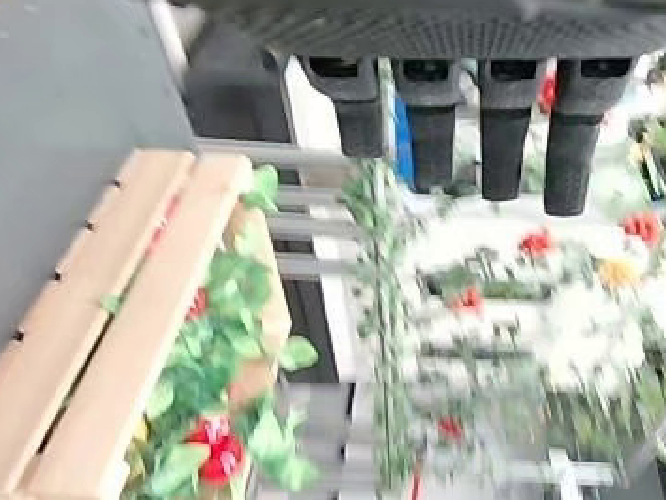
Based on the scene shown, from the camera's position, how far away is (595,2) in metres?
0.059

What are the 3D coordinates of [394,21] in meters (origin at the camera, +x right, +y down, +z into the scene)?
(0.008, -0.029, 0.071)

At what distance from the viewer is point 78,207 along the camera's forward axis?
0.615 m

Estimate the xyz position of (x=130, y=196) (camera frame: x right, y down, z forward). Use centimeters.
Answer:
(-20.4, -5.8, 65.8)

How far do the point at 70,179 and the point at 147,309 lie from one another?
0.148m

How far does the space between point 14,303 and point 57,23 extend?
0.248 m

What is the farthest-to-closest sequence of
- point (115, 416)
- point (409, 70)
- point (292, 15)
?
point (115, 416), point (409, 70), point (292, 15)

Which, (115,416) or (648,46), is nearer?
(648,46)

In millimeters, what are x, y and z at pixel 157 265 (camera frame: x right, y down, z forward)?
(-161, 14, 592)

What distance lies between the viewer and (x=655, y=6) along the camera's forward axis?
2.32 inches

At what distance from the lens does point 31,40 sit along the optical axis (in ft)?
1.767

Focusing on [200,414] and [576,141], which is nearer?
[576,141]

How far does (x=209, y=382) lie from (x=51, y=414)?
0.210m

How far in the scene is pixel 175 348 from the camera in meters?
0.644

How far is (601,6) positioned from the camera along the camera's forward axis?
0.060 metres

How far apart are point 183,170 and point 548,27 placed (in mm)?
647

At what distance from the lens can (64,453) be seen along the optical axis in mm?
473

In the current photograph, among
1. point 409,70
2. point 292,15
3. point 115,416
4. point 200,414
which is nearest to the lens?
point 292,15

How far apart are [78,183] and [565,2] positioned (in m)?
0.613

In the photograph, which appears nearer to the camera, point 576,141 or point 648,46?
point 648,46

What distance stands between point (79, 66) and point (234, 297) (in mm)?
313

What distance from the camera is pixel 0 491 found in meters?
0.471

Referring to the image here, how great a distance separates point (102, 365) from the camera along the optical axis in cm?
52.1
